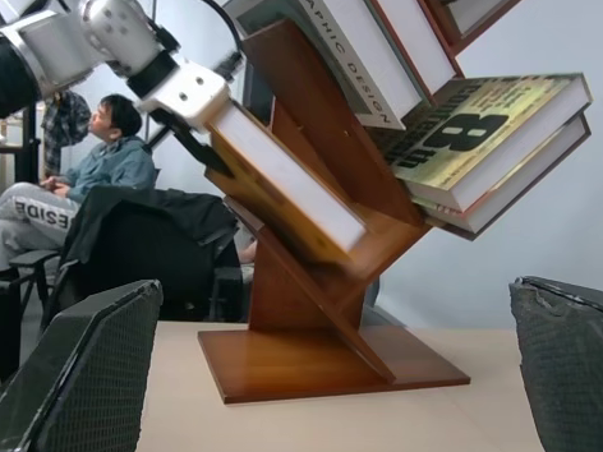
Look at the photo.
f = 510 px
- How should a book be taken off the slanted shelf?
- Grip it firmly by its sides and slide it out along the slope without knocking the neighbouring books.
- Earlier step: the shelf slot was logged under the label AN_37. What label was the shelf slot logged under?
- AN_37
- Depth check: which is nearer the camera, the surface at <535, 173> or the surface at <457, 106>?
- the surface at <535, 173>
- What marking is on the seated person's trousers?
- Large dark letters
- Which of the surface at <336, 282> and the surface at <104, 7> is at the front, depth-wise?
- the surface at <104, 7>
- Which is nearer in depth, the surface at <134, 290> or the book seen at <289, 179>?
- the surface at <134, 290>
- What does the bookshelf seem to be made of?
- Wood
